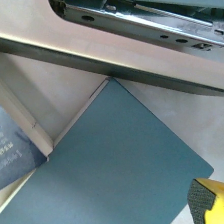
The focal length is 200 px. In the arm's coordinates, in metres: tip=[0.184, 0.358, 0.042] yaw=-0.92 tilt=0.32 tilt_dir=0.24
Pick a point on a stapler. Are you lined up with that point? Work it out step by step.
Stapler: pixel (140, 16)
Spot straight below the gripper: (85, 168)
Offset right in the image ≈ 0.027 m
Offset up in the image ≈ 0.080 m
Image right, in the arm's axes = (cos(yaw), sin(yaw)) = (cos(-0.92), sin(-0.92)) = (0.606, -0.796)
Image up, in the arm's axes = (-sin(yaw), cos(yaw)) = (0.796, 0.606)
Move = offset right × image right + offset up × image up = 0.027 × (0.606, -0.796) + 0.080 × (0.796, 0.606) = (0.080, 0.027) m
Goal = tip + move = (0.184, 0.358) + (0.080, 0.027) = (0.264, 0.385) m
Distance to move = √(0.080² + 0.027²) = 0.084 m
Lined up (within 0.02 m)? 0.084 ≥ 0.02, so no
